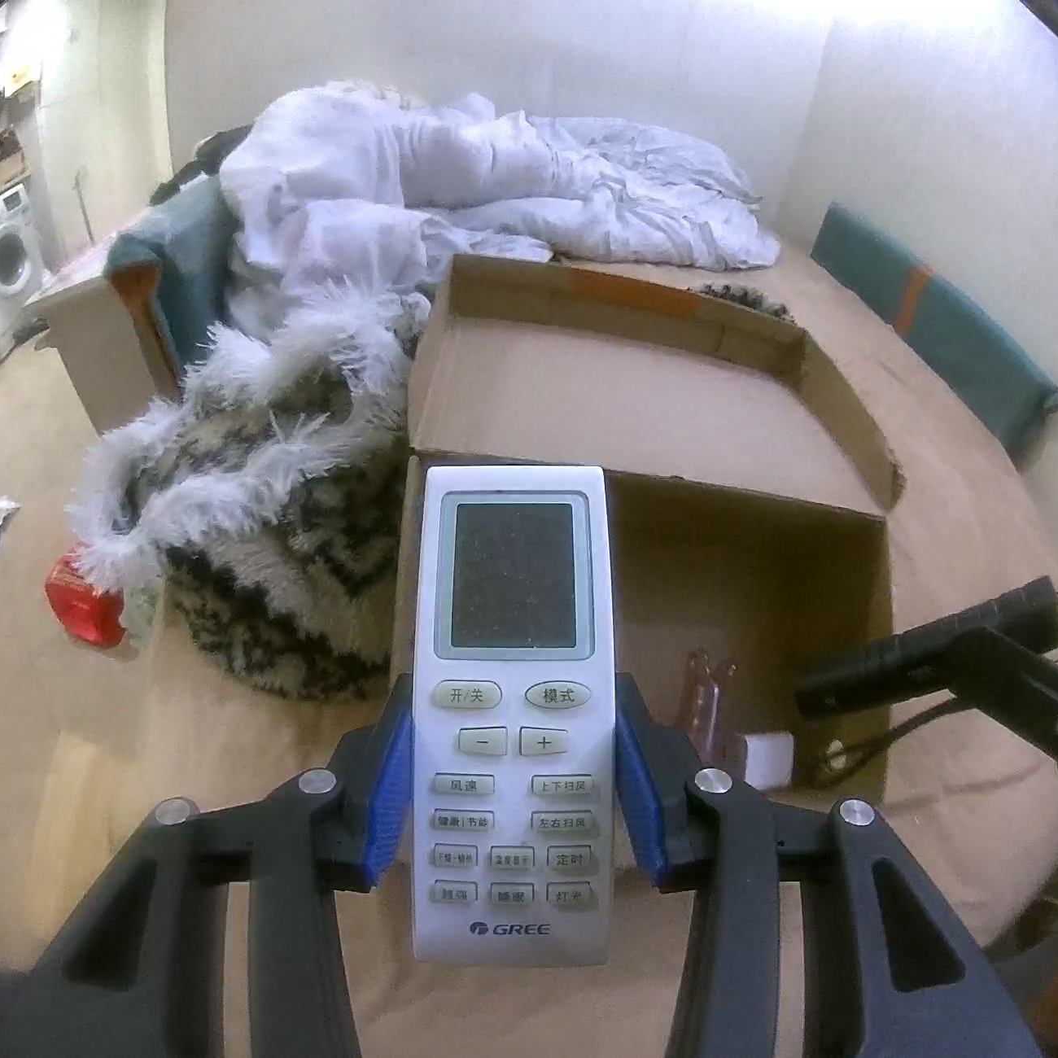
The Euclidean distance from the cardboard box at 756,483 to the white remote at 512,802 measures 21.5 centimetres.
Edge to edge, the white remote at 512,802 spans 4.3 centimetres.
Of the cardboard box at 756,483 and the white remote at 512,802, the one sitting further away is the cardboard box.
